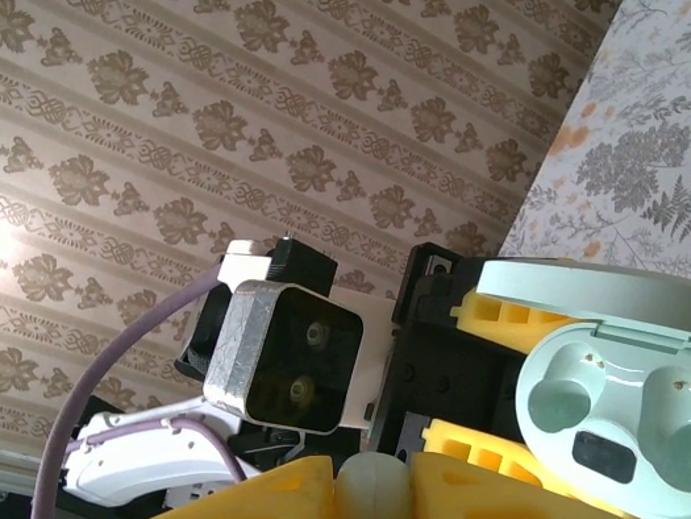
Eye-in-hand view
- the point at 666,206 vs the mint-green charging case at pixel 652,427 nearer camera: The mint-green charging case at pixel 652,427
- sensor-to-point at 257,385 distance: 15 cm
- closest between the point at 577,353 and the point at 675,88: The point at 577,353
- range to the point at 611,420: 12 cm
